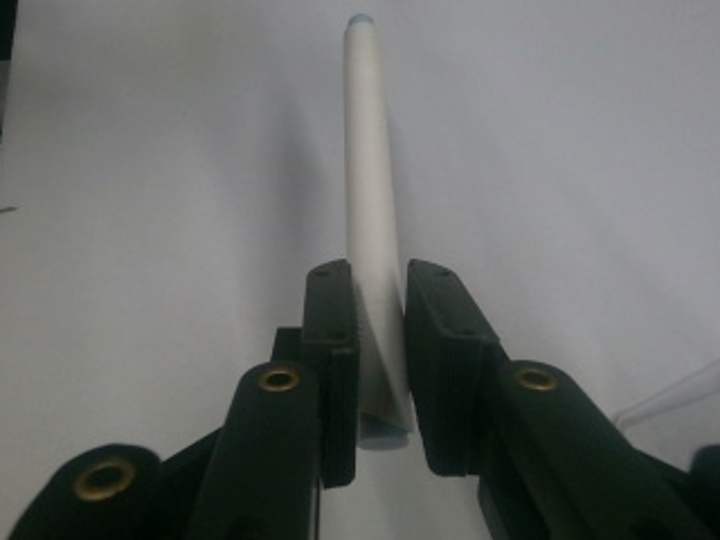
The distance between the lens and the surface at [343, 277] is 9.4 centimeters.
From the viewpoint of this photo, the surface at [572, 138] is 22.8 centimeters away.
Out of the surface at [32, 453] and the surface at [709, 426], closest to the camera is the surface at [32, 453].
